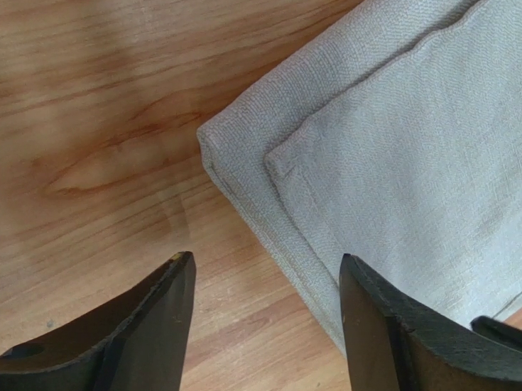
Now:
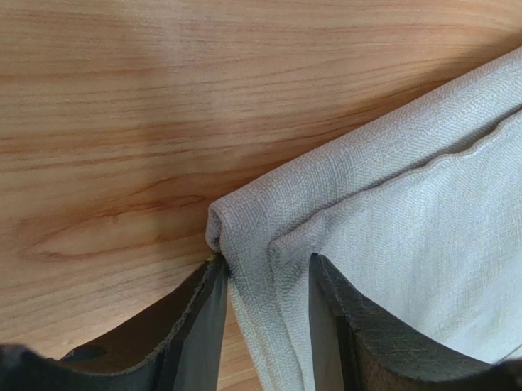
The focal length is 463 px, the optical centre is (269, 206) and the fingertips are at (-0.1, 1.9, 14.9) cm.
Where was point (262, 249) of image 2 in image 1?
[257, 164]
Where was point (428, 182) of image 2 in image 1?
[426, 67]
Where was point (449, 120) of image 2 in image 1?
out of view
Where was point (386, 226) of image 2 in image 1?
[393, 123]
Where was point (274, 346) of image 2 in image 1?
[299, 260]
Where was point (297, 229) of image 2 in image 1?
[288, 139]
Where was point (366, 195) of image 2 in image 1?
[354, 91]
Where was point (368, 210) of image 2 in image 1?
[364, 108]
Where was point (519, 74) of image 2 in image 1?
out of view
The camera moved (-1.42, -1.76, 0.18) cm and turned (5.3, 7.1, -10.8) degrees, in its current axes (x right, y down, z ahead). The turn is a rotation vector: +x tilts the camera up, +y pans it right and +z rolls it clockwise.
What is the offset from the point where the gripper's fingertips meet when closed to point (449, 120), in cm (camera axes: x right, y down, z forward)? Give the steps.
Match in image 1: out of view, so can't triangulate
Estimated depth ≈ 16.4 cm
Right of the camera = (x - centre x) × depth / focal length = (449 - 269) × 16.4 / 463 = 6.4 cm
Down from the camera = (y - centre y) × depth / focal length = (120 - 206) × 16.4 / 463 = -3.0 cm
Offset = (right, down, depth) - fingertips = (6.4, -3.0, 16.4) - (-0.1, 1.9, 14.9) = (6.5, -4.9, 1.5) cm
Would the fingertips close on that exact spot? no
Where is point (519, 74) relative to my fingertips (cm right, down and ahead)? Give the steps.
Match in image 1: out of view, so can't triangulate
Estimated depth ≈ 17.1 cm
Right of the camera = (x - centre x) × depth / focal length = (519 - 269) × 17.1 / 463 = 9.2 cm
Down from the camera = (y - centre y) × depth / focal length = (74 - 206) × 17.1 / 463 = -4.9 cm
Offset = (right, down, depth) - fingertips = (9.2, -4.9, 17.1) - (-0.1, 1.9, 14.9) = (9.3, -6.8, 2.2) cm
Would the fingertips close on that exact spot? no
